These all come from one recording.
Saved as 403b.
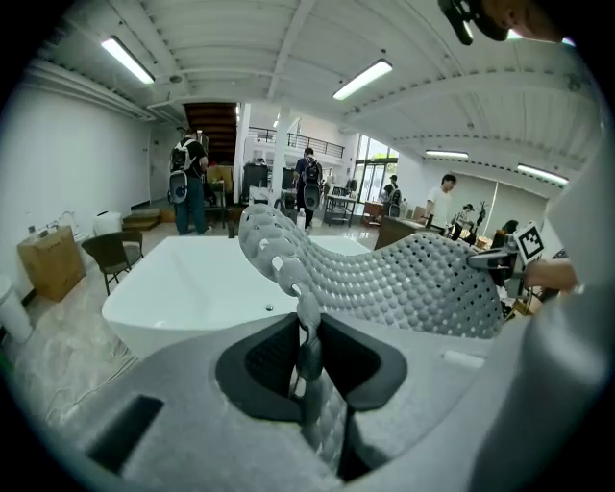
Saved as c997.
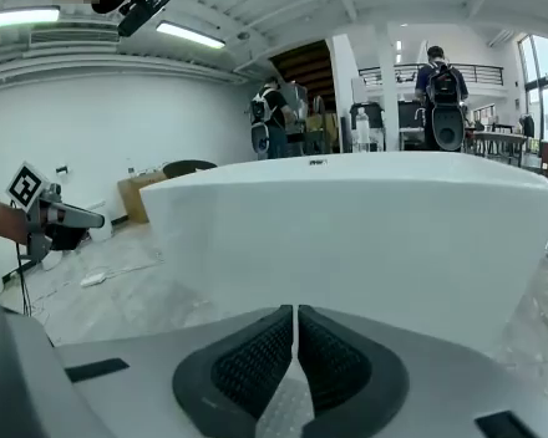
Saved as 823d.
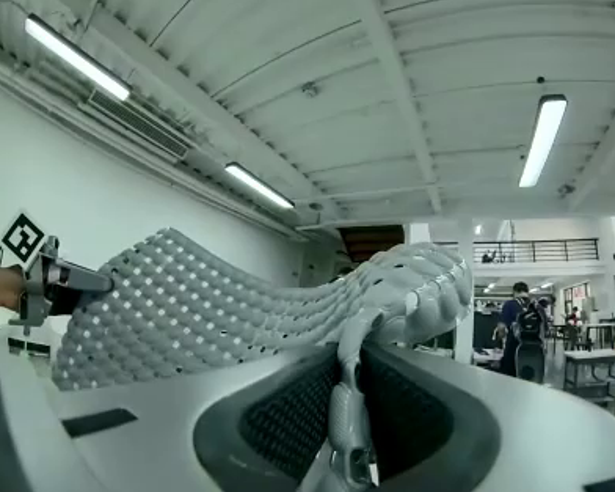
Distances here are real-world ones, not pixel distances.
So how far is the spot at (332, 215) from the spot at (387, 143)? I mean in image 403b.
That's roughly 2.8 m.
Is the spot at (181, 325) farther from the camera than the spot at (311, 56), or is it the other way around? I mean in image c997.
It's the spot at (311, 56).
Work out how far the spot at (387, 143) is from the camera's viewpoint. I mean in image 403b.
3.5 m from the camera.
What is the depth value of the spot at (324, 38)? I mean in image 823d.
Around 1.3 m.
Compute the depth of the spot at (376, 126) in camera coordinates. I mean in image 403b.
The depth is 3.1 m.
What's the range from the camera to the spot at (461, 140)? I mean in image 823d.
1.8 m or so.
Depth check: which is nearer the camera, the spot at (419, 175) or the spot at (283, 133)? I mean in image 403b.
I'd say the spot at (283, 133).
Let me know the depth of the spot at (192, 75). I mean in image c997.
About 3.2 m.
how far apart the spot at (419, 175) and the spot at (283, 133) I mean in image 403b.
5.2 m
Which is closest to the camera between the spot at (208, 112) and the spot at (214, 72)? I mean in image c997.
The spot at (214, 72).
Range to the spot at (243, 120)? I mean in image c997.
That's 4.7 m.
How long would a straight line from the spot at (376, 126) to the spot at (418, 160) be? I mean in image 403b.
They're about 2.4 m apart.
